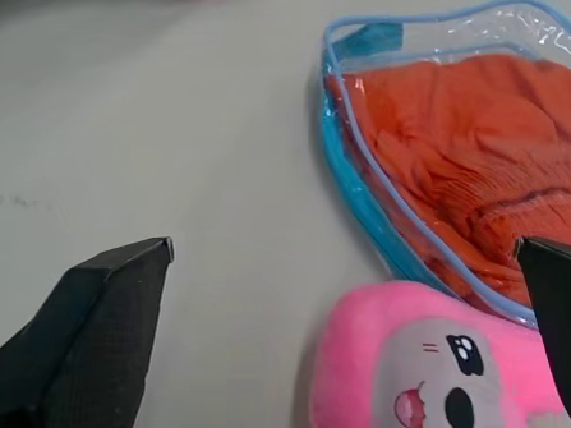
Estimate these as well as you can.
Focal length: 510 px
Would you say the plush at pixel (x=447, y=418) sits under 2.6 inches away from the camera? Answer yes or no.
No.
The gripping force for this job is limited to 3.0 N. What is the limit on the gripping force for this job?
The gripping force is limited to 3.0 N.
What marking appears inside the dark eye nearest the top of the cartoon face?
There are small white highlight spots inside that eye.
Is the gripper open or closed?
Open
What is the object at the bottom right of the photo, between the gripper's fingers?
A pink plush item with a cartoon face
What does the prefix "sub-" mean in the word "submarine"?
In that word, the prefix "sub-" means "under" or "below".
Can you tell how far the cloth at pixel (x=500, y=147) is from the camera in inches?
The depth of the cloth at pixel (x=500, y=147) is 11.4 inches.
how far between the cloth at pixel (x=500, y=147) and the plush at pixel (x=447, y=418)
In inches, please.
The 3D distance between the cloth at pixel (x=500, y=147) and the plush at pixel (x=447, y=418) comes to 7.2 inches.
